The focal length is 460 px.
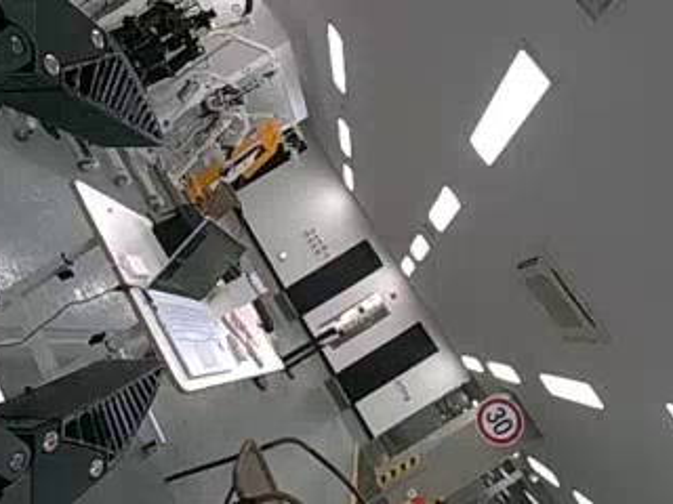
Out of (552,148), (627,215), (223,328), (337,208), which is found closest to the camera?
(223,328)

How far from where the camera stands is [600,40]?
211.9cm

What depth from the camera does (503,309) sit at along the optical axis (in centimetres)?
558.2

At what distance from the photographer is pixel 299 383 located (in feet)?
21.36

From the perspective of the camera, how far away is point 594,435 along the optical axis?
17.006ft

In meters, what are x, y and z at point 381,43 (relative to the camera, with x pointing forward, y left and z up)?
(4.343, -0.426, 1.997)

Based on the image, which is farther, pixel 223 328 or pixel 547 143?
pixel 547 143

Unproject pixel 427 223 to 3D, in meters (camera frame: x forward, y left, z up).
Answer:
(6.350, -1.253, 0.393)

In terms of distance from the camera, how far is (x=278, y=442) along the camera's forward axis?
2078mm

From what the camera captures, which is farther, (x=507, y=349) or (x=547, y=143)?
(x=507, y=349)

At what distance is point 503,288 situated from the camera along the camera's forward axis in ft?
16.99

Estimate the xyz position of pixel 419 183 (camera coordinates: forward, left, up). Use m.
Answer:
(5.732, -1.028, 0.854)

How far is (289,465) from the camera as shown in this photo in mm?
4265

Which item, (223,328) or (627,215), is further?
(627,215)

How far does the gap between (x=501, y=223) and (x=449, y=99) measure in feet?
4.10

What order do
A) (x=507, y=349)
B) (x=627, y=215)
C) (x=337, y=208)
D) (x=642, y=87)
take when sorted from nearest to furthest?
(x=642, y=87) < (x=627, y=215) < (x=507, y=349) < (x=337, y=208)

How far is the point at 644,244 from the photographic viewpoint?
2.65 m

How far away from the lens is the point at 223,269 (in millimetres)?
1397

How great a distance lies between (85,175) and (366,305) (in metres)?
6.89

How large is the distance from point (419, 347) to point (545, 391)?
3901 mm

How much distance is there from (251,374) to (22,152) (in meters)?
2.02

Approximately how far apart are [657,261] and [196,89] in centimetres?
441.5

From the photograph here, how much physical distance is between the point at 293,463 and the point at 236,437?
1498 millimetres
